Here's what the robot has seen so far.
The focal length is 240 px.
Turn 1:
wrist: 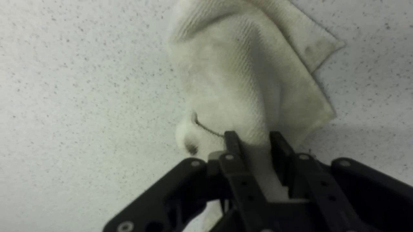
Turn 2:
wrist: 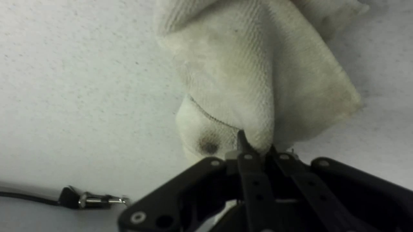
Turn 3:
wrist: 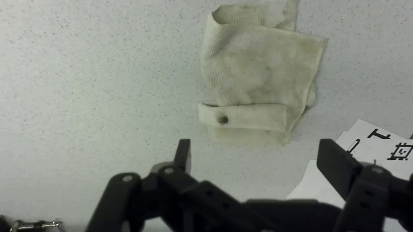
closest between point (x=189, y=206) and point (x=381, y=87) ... point (x=189, y=206)
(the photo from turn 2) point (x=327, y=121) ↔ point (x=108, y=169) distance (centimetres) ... 33.3
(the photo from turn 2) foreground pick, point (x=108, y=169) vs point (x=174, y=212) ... point (x=174, y=212)
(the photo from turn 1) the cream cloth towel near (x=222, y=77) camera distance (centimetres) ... 16.5
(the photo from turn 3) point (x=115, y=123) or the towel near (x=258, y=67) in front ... towel near (x=258, y=67)
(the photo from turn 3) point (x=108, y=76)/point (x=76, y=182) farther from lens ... point (x=76, y=182)
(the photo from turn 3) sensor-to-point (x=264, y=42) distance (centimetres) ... 29.4
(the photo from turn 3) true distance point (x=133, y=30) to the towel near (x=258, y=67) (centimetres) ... 16.3
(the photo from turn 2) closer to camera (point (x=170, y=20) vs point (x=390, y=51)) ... point (x=170, y=20)
